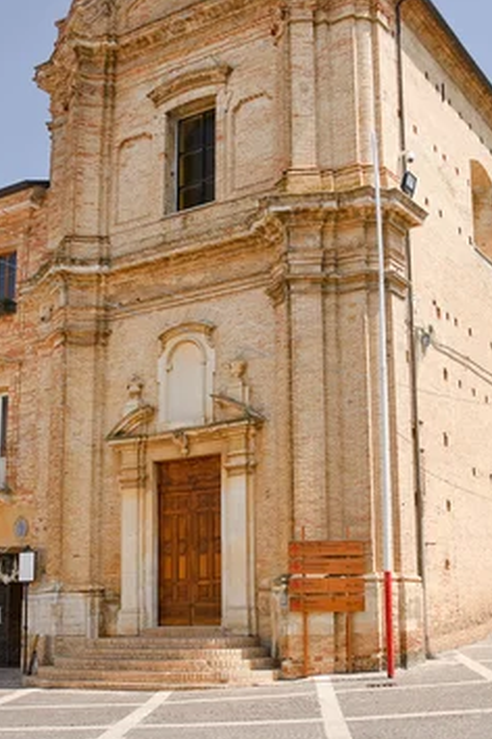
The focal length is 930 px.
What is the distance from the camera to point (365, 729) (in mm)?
9656

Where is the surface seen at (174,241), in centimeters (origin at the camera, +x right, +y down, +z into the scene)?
(-146, -262, 1949)

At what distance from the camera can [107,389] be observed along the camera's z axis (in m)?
19.9

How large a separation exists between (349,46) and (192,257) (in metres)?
5.01

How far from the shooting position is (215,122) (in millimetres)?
20196

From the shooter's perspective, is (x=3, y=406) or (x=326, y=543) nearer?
(x=326, y=543)

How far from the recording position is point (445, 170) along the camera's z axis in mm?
20722

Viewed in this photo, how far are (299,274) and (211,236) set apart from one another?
2.63 meters

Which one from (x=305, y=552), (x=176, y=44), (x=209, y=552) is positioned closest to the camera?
(x=305, y=552)

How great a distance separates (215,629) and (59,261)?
28.4 feet

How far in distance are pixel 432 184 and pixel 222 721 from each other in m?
12.8

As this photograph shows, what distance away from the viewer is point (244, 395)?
692 inches

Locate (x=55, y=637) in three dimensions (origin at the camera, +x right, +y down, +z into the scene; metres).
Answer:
(-3.75, 5.28, 18.34)

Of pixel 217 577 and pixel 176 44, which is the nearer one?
pixel 217 577

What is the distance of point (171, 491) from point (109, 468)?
5.14 feet

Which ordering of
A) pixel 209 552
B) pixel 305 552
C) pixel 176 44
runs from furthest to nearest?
pixel 176 44 → pixel 209 552 → pixel 305 552

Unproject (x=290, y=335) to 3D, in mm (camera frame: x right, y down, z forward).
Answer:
(802, -605, 16616)

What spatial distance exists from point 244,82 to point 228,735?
13.9m

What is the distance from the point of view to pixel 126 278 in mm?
20187

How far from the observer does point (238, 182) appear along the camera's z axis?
1915 centimetres

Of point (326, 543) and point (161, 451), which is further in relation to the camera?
point (161, 451)

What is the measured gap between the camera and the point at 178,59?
20956 millimetres

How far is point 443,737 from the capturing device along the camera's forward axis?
883cm
